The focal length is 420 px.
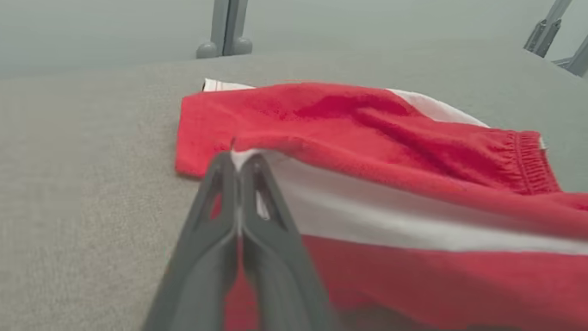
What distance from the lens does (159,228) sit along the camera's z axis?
264mm

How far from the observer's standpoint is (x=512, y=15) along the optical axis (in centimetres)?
117.2

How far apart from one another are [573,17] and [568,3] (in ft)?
0.14

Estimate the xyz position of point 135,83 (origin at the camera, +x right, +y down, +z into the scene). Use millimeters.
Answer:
(-152, -79, 390)

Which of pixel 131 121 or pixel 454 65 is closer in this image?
pixel 131 121

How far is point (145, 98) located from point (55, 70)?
361mm

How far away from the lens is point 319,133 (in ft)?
1.18

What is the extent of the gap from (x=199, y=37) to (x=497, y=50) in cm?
48.0

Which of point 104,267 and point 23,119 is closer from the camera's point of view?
point 104,267

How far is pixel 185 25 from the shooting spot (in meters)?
0.70

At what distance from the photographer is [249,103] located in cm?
35.3

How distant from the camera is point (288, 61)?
18.99 inches

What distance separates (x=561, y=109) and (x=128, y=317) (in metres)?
0.52

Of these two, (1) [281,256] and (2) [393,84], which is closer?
(1) [281,256]

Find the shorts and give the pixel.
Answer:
(426, 210)

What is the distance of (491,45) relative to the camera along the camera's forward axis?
2.164 ft

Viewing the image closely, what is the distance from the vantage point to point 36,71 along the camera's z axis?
610 mm

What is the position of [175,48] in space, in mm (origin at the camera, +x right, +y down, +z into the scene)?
(-210, -207, 722)
